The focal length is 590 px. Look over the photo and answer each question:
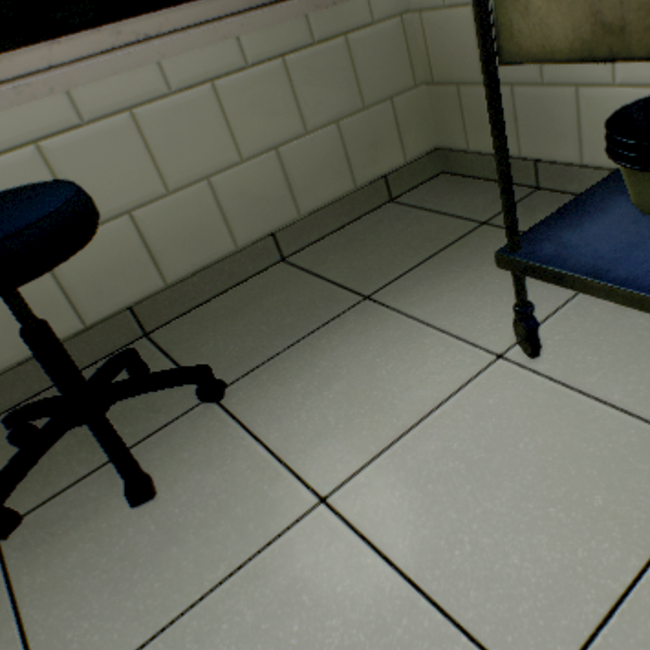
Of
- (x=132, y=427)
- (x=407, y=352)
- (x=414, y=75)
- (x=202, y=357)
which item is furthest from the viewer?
(x=414, y=75)

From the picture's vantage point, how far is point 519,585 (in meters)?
0.84

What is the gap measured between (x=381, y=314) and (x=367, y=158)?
2.63 ft

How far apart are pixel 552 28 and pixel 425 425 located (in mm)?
748

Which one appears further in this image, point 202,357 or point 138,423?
point 202,357

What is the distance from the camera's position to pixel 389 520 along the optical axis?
1.02 m

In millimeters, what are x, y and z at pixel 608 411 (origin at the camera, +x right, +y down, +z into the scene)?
(541, 163, 1050)

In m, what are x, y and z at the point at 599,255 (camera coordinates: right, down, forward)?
(0.50, -0.13, 1.00)

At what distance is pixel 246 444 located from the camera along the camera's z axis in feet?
4.29

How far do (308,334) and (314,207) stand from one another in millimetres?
642

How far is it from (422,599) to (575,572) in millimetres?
232

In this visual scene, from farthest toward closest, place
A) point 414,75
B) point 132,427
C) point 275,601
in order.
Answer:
point 414,75, point 132,427, point 275,601

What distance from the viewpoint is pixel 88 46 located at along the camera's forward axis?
1.67 metres

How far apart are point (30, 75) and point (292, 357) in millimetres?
1021

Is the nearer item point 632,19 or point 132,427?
point 632,19

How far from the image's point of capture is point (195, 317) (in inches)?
74.2

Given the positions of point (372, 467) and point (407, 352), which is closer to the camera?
point (372, 467)

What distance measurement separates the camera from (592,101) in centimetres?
162

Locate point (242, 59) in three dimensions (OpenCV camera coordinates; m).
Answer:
(-0.23, -0.80, 1.79)

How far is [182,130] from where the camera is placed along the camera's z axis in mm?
1763

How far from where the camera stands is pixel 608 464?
956 millimetres

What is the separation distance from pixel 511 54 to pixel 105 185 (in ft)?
3.95

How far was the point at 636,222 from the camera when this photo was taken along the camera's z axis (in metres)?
1.06
